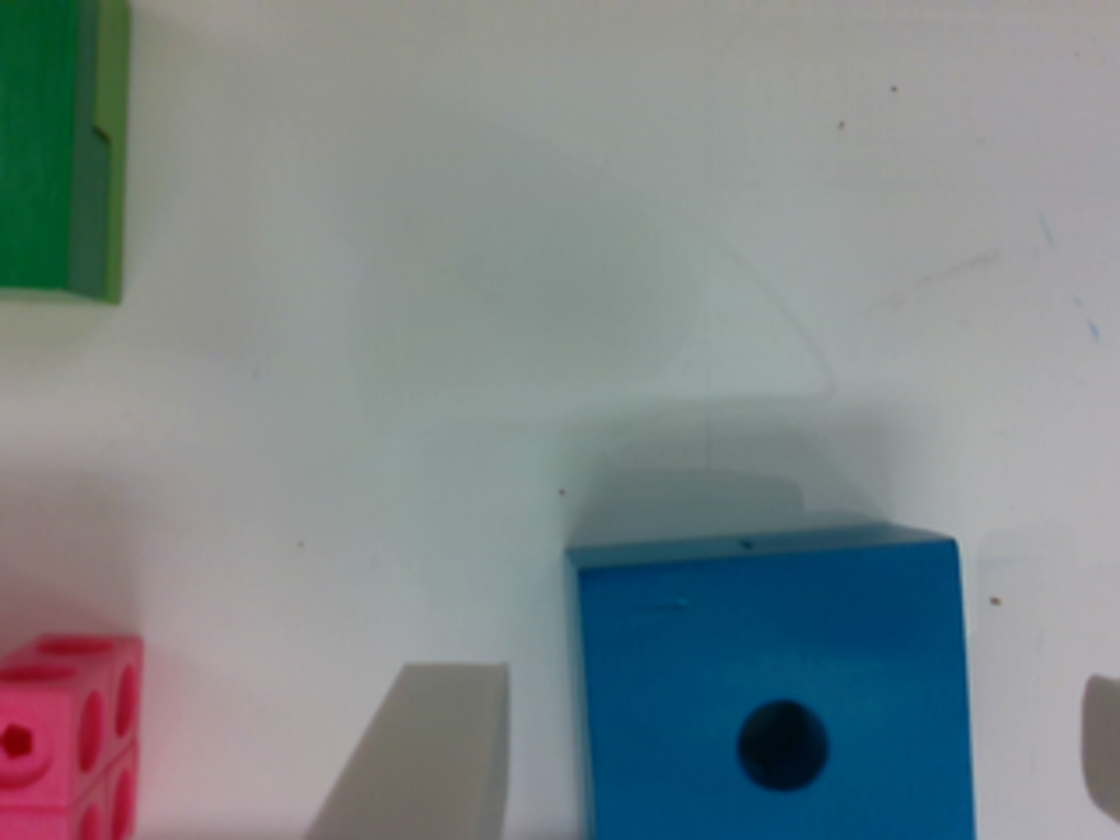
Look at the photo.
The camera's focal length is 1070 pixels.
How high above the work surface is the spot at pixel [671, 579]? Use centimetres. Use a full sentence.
Measured up from the work surface, the spot at pixel [671, 579] is at 3 cm.
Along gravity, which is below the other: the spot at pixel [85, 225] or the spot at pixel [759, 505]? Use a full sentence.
Of the spot at pixel [85, 225] and the spot at pixel [759, 505], the spot at pixel [759, 505] is lower.
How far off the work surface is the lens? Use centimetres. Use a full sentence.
The lens's height over the work surface is 22 cm.
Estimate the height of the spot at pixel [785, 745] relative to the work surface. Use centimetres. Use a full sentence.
Relative to the work surface, the height of the spot at pixel [785, 745] is 2 cm.
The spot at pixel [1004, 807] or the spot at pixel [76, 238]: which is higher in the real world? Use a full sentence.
Of the spot at pixel [1004, 807] and the spot at pixel [76, 238], the spot at pixel [76, 238] is higher.
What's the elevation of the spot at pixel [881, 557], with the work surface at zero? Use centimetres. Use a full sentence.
Relative to the work surface, the height of the spot at pixel [881, 557] is 3 cm.
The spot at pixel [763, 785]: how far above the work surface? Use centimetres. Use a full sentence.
Measured up from the work surface, the spot at pixel [763, 785] is at 3 cm.
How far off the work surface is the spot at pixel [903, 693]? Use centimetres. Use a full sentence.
Measured up from the work surface, the spot at pixel [903, 693] is at 3 cm.
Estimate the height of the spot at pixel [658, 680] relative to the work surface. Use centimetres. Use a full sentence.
The spot at pixel [658, 680] is 3 cm above the work surface.
